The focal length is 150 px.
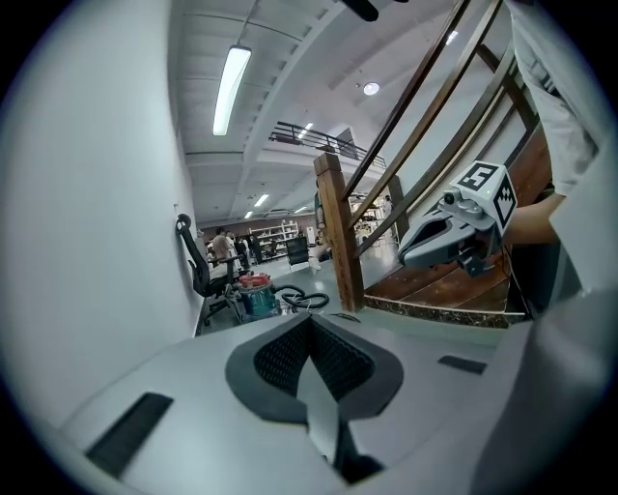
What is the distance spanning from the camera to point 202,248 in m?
2.299

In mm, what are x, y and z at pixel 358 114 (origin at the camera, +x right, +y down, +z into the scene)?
(1600, -4210, 3651)

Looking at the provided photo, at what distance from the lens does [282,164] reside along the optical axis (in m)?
3.158

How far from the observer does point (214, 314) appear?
60.56 inches

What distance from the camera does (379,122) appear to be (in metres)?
4.016

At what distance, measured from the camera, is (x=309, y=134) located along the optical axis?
149.49 inches

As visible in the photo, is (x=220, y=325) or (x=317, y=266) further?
(x=317, y=266)

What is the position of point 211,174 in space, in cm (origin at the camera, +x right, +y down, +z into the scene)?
(-246.1, -176.9, 307.5)

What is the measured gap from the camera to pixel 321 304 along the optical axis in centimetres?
141.3

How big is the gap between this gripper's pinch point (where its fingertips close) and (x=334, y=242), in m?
1.094

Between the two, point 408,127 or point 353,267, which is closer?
point 353,267

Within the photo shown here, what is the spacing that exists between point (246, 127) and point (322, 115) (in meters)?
2.806

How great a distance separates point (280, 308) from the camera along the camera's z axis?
1437mm

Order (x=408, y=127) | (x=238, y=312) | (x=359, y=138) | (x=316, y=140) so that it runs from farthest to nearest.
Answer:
1. (x=359, y=138)
2. (x=316, y=140)
3. (x=408, y=127)
4. (x=238, y=312)

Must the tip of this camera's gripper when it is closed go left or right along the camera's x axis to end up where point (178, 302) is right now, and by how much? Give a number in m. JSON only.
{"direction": "left", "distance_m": 1.009}

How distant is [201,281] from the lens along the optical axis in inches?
48.64

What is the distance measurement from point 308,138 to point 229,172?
2.476 metres

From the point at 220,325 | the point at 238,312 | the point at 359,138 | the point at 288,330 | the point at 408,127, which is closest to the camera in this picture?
the point at 288,330

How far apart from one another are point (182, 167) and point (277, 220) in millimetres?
3901

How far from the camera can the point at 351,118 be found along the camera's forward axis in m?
3.756

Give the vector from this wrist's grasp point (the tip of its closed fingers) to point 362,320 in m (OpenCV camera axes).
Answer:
(0.410, 0.546, 0.921)

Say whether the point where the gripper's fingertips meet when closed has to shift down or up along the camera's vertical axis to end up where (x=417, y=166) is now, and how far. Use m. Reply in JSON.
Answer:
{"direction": "up", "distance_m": 1.185}

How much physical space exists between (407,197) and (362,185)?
4.857 meters

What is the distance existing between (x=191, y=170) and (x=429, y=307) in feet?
14.812

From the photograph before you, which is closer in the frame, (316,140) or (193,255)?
(193,255)

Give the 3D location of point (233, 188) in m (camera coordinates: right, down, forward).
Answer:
(-2.343, -1.737, 4.028)

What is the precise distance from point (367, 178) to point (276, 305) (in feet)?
16.731
